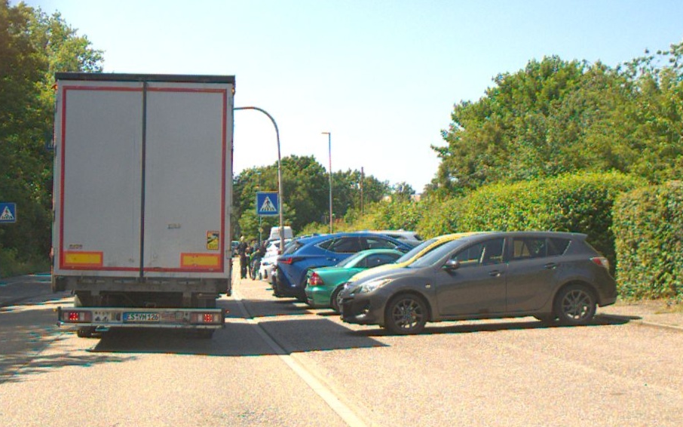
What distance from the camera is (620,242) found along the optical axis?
81.9 ft

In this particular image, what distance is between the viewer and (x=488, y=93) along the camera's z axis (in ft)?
224

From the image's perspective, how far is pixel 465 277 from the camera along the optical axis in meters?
19.3

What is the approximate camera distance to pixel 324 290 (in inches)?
999

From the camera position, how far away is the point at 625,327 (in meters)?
19.8

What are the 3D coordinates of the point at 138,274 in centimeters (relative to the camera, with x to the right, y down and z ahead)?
(-279, 81, 1657)

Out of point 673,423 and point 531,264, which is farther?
point 531,264

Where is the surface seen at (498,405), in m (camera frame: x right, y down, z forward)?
(1.41, 1.66, 11.24)

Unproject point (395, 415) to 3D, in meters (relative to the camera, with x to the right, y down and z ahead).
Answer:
(0.48, 1.71, 10.95)

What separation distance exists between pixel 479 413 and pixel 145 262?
7048mm

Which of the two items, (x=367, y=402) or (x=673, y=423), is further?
(x=367, y=402)

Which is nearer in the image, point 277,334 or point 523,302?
point 523,302

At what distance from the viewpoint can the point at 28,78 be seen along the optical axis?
1769 inches

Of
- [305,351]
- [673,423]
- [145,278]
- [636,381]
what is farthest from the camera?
[305,351]

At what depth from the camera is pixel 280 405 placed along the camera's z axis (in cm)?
1173

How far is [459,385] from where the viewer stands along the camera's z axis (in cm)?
1284

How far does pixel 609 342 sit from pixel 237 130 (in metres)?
5.83

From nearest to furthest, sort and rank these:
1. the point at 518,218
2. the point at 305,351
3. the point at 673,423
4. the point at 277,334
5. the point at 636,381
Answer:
1. the point at 673,423
2. the point at 636,381
3. the point at 305,351
4. the point at 277,334
5. the point at 518,218

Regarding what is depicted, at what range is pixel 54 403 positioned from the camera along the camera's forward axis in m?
11.9

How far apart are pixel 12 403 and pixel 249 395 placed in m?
2.43

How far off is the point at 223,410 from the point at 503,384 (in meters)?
3.10

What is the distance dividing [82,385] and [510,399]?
4885 millimetres

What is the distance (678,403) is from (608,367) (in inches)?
115
